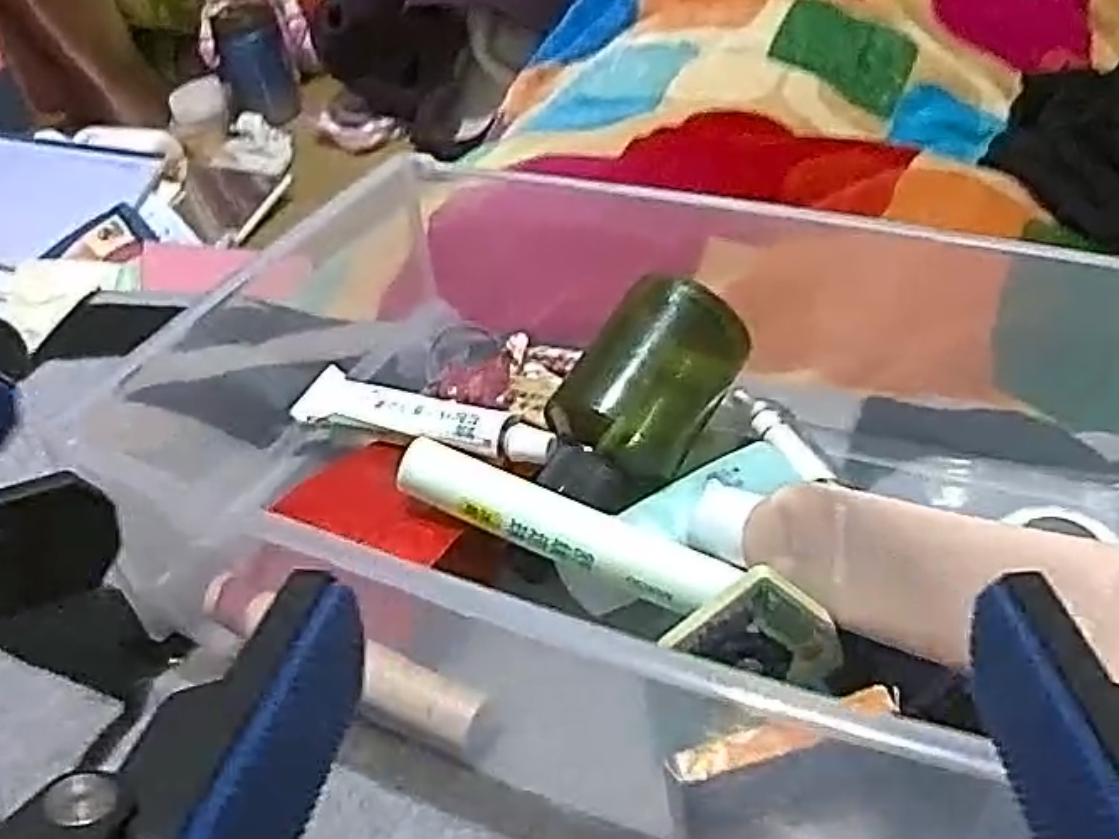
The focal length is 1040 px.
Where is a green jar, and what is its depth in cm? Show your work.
Position in the image: (656, 373)
Endpoints: (587, 474), (713, 292)
Apparent span = √((713 - 587)² + (474 - 292)²) = 221 px
True span ≈ 6.2 cm
Distance from the camera = focal length · true span / apparent span = 1040 · 6.2 / 221 = 29.2 cm
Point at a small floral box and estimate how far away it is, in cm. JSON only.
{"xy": [757, 618], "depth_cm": 21.5}
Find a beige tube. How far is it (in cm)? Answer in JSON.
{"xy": [947, 568], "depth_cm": 19.4}
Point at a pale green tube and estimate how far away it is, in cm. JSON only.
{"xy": [579, 541], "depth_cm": 24.8}
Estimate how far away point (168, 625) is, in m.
0.257
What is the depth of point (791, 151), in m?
0.574
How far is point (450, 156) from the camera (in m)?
1.021
